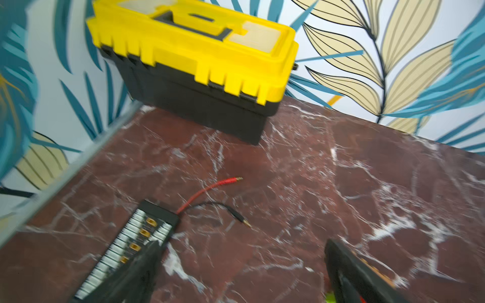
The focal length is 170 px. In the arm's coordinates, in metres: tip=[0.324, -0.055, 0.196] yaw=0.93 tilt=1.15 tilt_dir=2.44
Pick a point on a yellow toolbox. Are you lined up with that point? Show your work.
Yellow toolbox: at (197, 52)
Spot straight below the gripper: (223, 277)
Gap right in the picture ≈ -0.066 m
Gap up in the picture ≈ 0.254 m
Picture right, in the arm's axes = (cos(yaw), sin(yaw)) = (cos(0.93), sin(0.93)) = (0.598, 0.802)
Picture up, in the arm's axes = (-sin(yaw), cos(yaw)) = (-0.802, 0.598)
Move = gap right · picture right + gap up · picture up = -0.066 · (0.598, 0.802) + 0.254 · (-0.802, 0.598) = (-0.243, 0.099) m
Goal = tip + move = (0.324, -0.055) + (-0.243, 0.099) = (0.081, 0.044) m
Distance to move = √((-0.243)² + 0.099²) = 0.262 m
Lined up (within 0.02 m)? 0.262 ≥ 0.02, so no
